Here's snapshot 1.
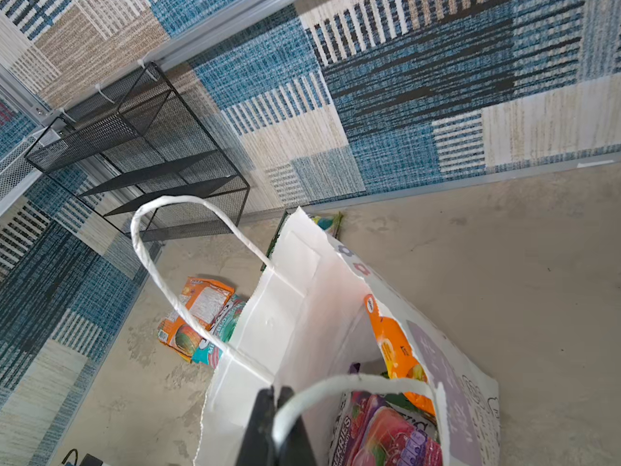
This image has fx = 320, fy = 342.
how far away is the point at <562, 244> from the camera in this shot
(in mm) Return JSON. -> {"result_mm": 466}
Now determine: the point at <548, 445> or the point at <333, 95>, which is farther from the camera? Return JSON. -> {"result": "point at <333, 95>"}
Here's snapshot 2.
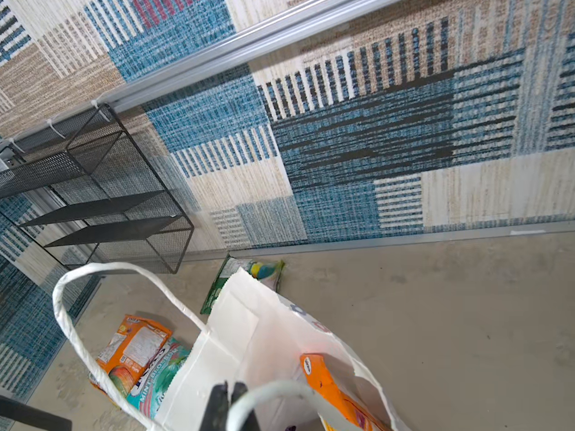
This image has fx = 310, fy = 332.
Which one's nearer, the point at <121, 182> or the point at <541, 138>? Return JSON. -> {"result": "point at <541, 138>"}
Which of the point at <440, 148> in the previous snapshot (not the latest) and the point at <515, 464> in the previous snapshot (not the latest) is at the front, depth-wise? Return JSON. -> {"result": "point at <515, 464> in the previous snapshot (not the latest)"}
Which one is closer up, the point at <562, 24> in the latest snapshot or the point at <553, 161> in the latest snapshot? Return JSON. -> {"result": "point at <562, 24> in the latest snapshot"}
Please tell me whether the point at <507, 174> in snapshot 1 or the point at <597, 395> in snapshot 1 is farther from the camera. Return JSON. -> {"result": "point at <507, 174> in snapshot 1"}
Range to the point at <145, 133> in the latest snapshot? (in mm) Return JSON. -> {"result_mm": 566}
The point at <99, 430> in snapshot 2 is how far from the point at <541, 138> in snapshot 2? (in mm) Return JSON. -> {"result_mm": 803}
